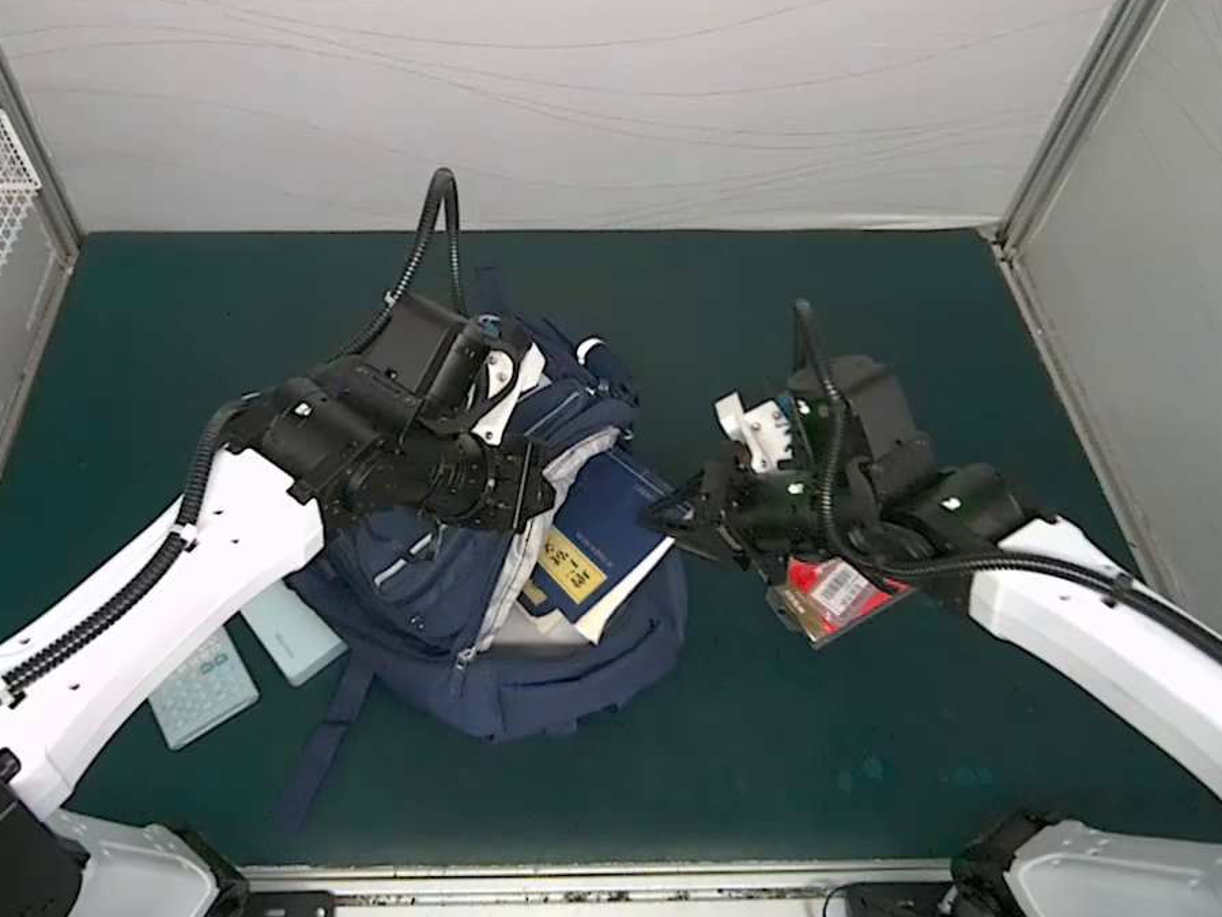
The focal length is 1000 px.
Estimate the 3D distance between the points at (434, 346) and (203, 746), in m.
0.488
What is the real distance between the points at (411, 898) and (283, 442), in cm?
46.5
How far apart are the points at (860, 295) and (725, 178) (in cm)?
21.5
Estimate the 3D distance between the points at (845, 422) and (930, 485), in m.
0.074
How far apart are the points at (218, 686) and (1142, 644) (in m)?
0.694
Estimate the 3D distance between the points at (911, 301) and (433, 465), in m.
0.797
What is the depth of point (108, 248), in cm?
125.3
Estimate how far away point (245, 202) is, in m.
1.224
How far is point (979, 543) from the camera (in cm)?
56.1
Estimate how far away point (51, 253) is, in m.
1.245
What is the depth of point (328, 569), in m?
0.876
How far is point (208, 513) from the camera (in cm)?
49.4
